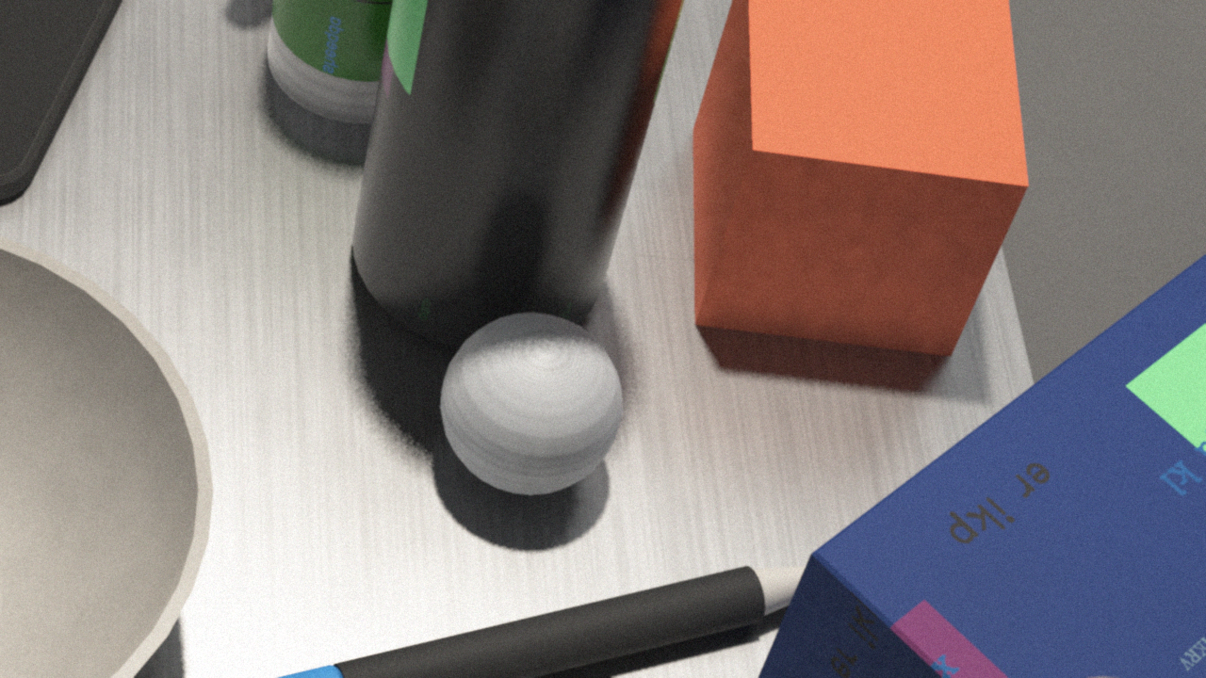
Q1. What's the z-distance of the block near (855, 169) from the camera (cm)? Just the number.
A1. 61.9

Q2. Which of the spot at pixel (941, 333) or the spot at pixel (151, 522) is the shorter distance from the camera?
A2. spot at pixel (151, 522)

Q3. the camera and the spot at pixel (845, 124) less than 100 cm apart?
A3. Yes.

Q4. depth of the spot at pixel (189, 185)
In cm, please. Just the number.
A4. 66.1

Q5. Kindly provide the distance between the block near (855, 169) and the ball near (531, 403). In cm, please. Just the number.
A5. 9.1

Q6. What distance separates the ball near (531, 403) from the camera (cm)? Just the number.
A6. 59.5

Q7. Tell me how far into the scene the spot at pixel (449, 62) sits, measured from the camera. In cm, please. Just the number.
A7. 57.3

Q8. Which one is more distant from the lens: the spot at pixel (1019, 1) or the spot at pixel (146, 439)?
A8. spot at pixel (1019, 1)

